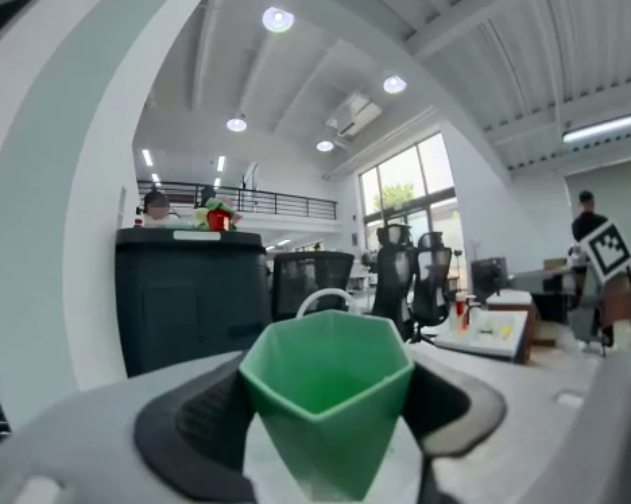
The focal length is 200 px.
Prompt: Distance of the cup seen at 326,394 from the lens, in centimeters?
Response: Around 11.4 cm.

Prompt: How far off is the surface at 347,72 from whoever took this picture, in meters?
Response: That's 3.989 m.

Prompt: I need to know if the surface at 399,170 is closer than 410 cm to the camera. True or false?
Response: false

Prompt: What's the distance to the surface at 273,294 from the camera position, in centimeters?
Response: 99.8 cm or so.

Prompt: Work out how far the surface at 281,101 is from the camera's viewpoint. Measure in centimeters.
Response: That's 494.5 cm.

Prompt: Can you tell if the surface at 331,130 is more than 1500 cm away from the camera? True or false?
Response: false

